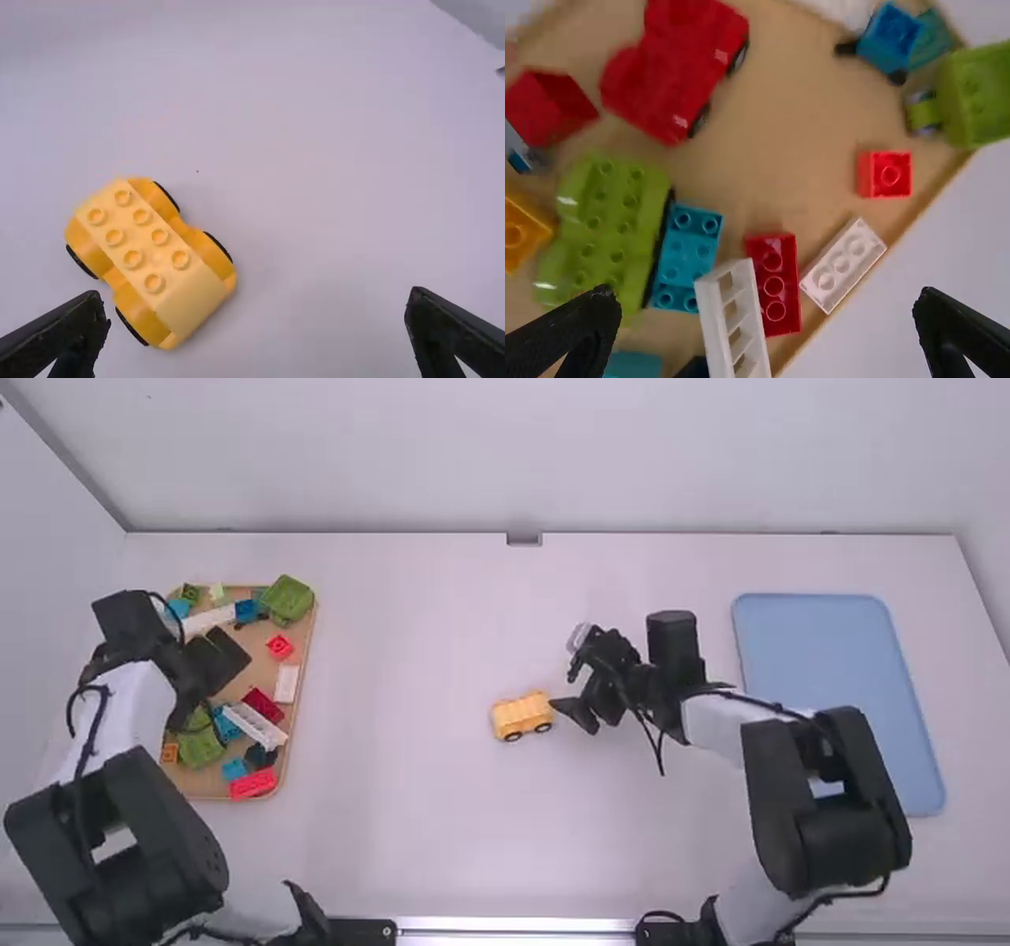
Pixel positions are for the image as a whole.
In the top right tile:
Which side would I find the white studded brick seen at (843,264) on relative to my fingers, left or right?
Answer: right
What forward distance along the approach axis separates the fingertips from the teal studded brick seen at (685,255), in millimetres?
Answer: 83 mm from the fingertips.
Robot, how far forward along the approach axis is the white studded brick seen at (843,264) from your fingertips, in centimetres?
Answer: About 10.3 cm.
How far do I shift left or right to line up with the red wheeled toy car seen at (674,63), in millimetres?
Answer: Should be 54 mm left.
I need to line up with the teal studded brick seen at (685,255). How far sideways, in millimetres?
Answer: Roughly 48 mm left for the teal studded brick seen at (685,255).
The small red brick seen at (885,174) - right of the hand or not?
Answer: Yes
